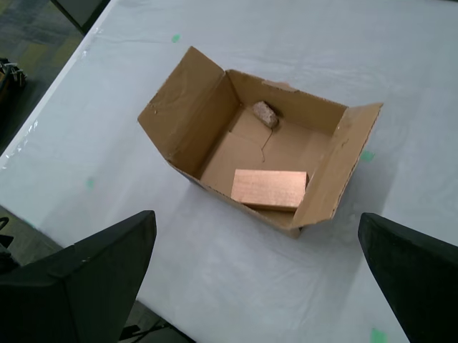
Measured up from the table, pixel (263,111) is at 3.9 centimetres.
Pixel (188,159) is 5.4 centimetres above the table.
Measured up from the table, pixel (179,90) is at 15.4 centimetres.
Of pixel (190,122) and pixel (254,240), pixel (190,122) is higher.
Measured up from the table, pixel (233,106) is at 2.3 centimetres.
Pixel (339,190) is 16.2 centimetres above the table.
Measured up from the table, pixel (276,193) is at 4.3 centimetres.
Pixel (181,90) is 15.1 centimetres above the table.
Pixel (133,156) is 0.0 centimetres above the table.
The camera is 48.2 centimetres above the table.
